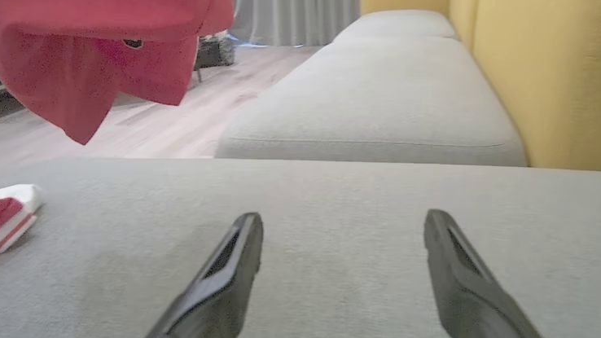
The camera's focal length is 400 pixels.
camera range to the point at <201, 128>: 186.5 cm.
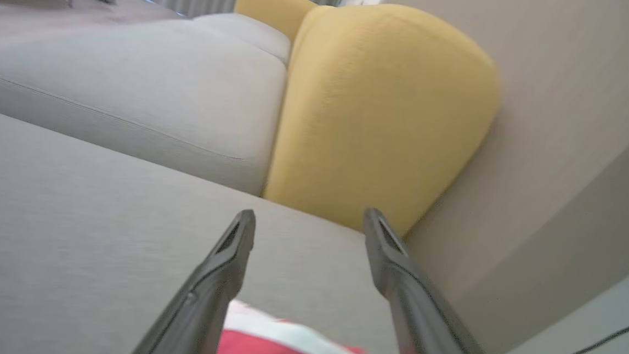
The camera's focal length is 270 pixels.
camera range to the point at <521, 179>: 38.8 cm.
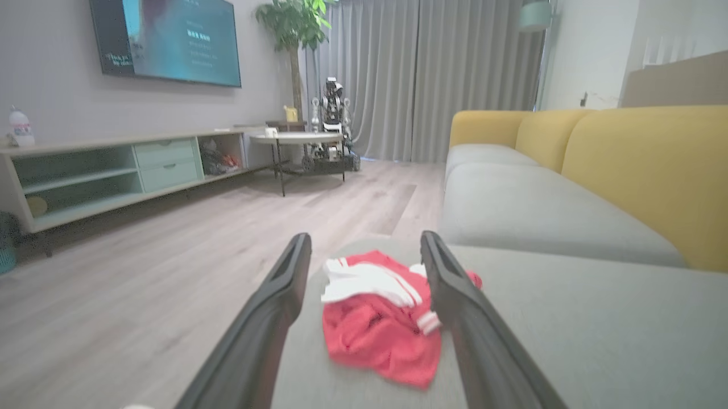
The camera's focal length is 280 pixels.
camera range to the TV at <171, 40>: 196.6 cm.
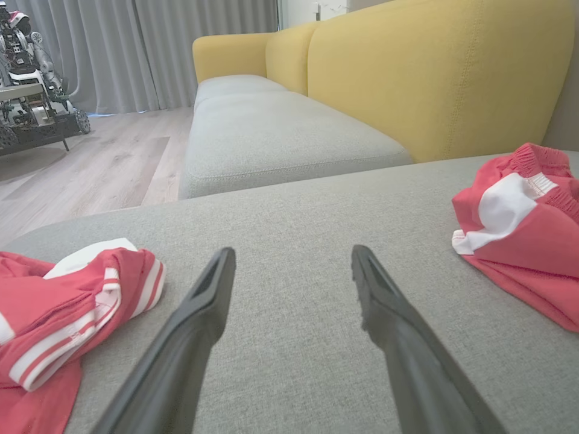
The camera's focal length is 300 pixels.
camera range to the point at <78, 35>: 287.4 cm.
